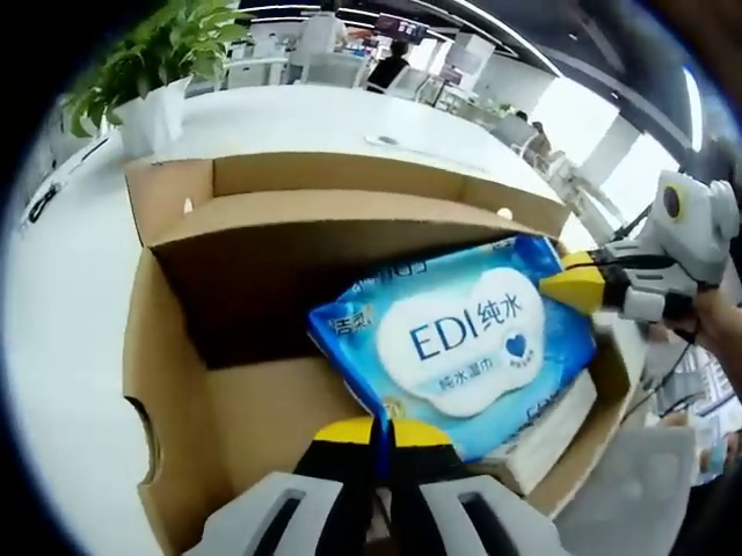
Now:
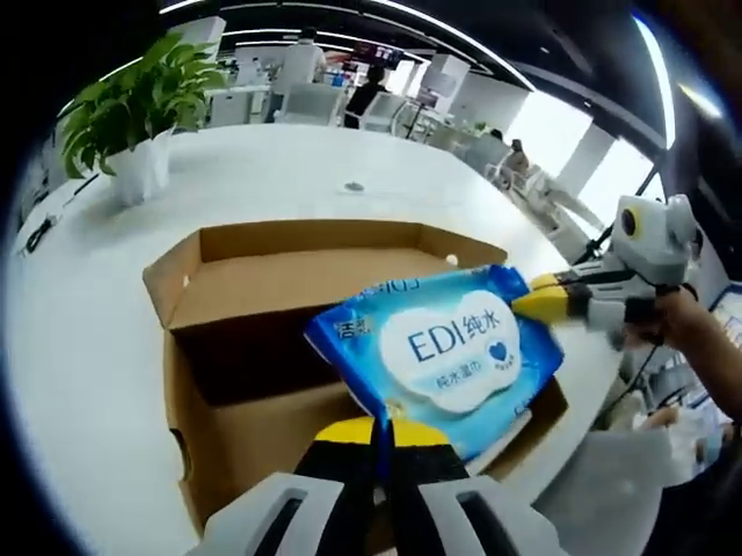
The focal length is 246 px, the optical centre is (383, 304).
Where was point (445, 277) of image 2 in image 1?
moved
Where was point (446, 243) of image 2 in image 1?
[497, 197]
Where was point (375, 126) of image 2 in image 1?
[398, 97]
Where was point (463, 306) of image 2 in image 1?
moved
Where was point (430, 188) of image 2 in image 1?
[462, 152]
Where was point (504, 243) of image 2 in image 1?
hidden
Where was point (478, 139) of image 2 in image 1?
[502, 119]
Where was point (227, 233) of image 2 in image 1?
[242, 165]
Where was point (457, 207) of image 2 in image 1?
[490, 173]
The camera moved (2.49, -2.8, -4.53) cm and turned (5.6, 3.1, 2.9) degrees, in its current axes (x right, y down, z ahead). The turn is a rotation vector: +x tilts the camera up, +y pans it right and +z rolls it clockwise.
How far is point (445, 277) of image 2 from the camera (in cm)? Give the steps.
Same point in image 1: it moved, so can't triangulate
Depth ≈ 17.0 cm
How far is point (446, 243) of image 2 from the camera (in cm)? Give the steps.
Same point in image 1: (497, 197)
Lens distortion: too large to triangulate
Depth ≈ 31.0 cm
